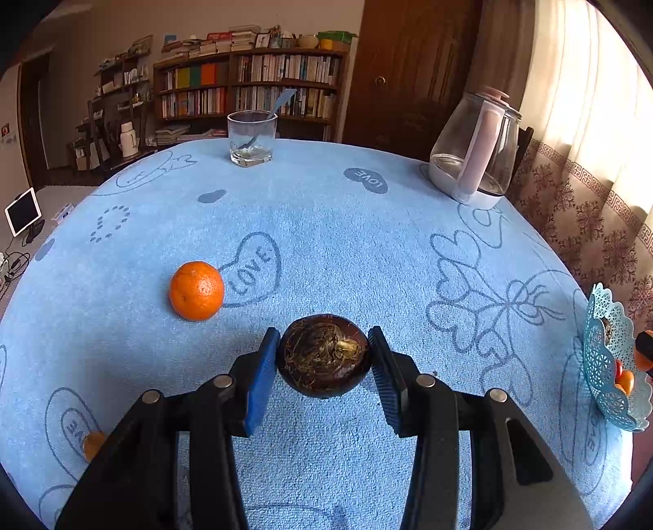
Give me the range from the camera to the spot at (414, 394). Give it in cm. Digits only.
7.2
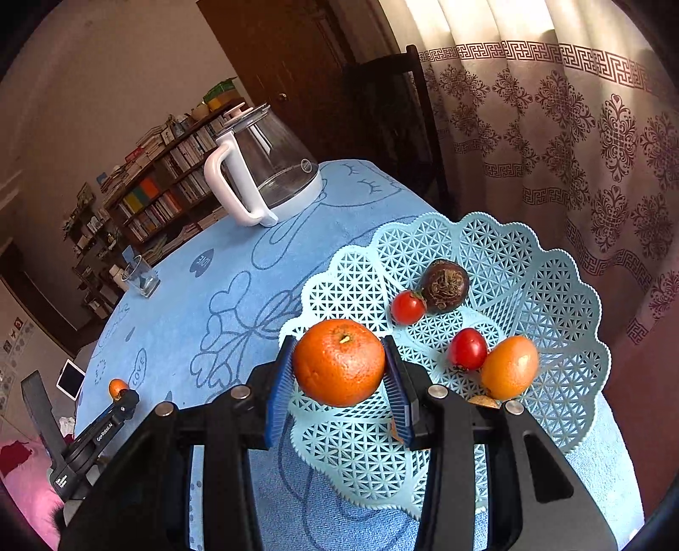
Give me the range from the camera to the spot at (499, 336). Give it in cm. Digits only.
16.8
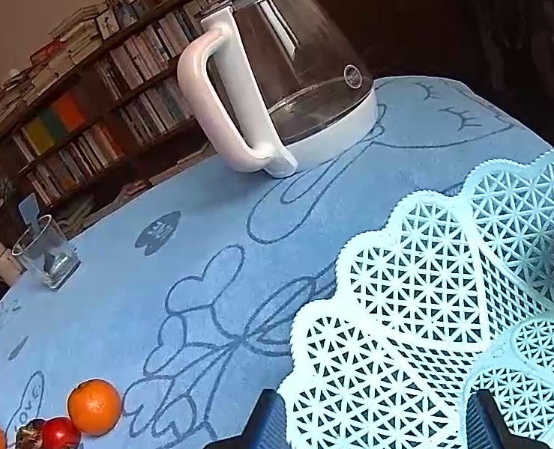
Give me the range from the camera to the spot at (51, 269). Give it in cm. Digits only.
55.3
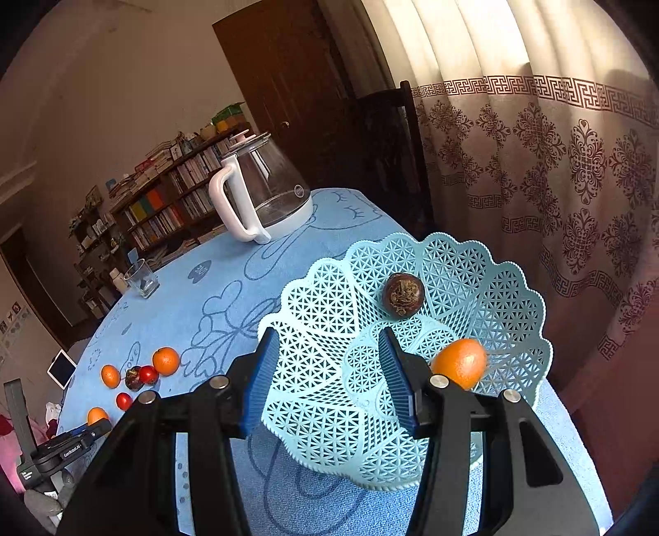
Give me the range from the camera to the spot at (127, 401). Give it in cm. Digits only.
23.3
